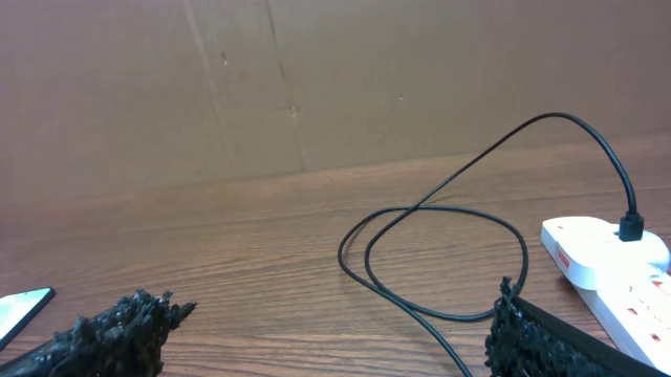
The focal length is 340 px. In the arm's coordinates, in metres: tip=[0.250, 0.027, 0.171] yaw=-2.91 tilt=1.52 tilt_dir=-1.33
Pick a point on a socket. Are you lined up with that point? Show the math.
Socket: at (614, 261)
Spot straight below the gripper: below the picture
Gap right in the picture: about 0.193 m
Gap up in the picture: about 0.135 m
Picture right, in the arm's axes = (cos(yaw), sin(yaw)) = (cos(-2.91), sin(-2.91)) = (-0.973, -0.230)
Picture up, in the arm's axes = (-sin(yaw), cos(yaw)) = (0.230, -0.973)
Move = gap right * picture right + gap up * picture up = 0.193 * (-0.973, -0.230) + 0.135 * (0.230, -0.973) = (-0.157, -0.176) m
New position = tip + move = (0.250, 0.027) + (-0.157, -0.176) = (0.093, -0.149) m
Distance to move = sqrt((-0.157)^2 + (-0.176)^2) = 0.236 m
Lined up (within 0.02 m)? 0.236 >= 0.02, so no
